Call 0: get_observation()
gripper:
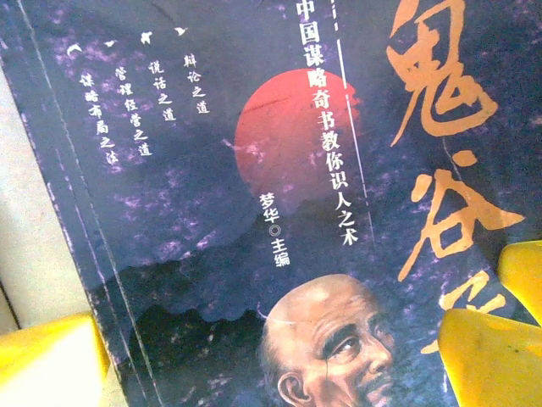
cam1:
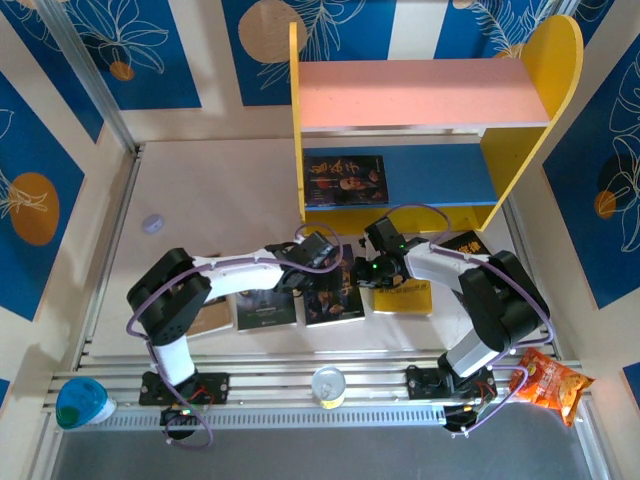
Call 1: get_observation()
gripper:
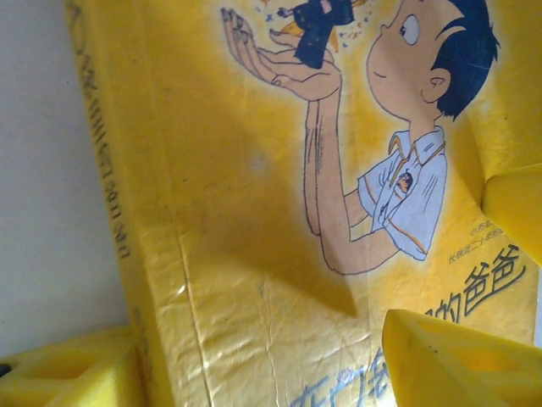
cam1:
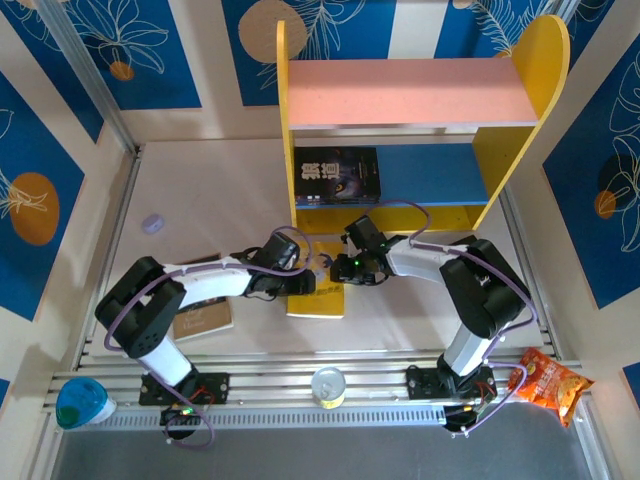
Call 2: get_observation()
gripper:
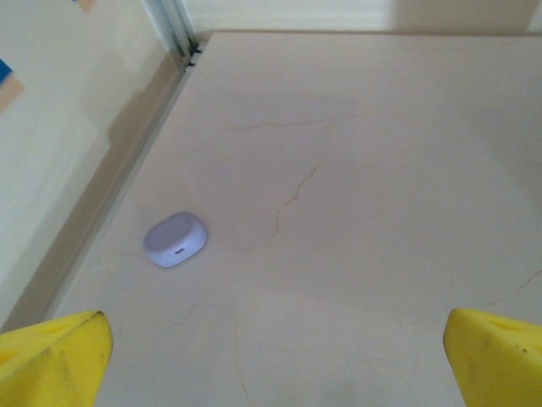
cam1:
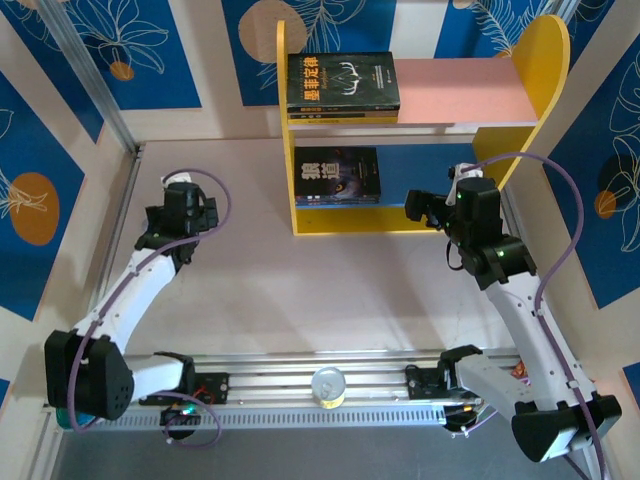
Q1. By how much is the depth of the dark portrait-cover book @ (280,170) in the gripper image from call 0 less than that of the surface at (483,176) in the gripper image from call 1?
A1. 1.0 inches.

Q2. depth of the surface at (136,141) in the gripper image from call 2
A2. 17.1 inches.

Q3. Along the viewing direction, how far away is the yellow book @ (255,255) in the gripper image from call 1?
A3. 2.9 inches.

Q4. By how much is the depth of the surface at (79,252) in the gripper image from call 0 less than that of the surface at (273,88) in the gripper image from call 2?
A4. 13.3 inches.

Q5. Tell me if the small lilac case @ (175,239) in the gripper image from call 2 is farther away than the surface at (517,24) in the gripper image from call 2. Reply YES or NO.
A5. NO.

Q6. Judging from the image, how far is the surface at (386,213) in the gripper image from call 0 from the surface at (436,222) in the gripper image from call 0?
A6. 0.7 inches.

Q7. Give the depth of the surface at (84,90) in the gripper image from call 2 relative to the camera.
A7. 15.1 inches.

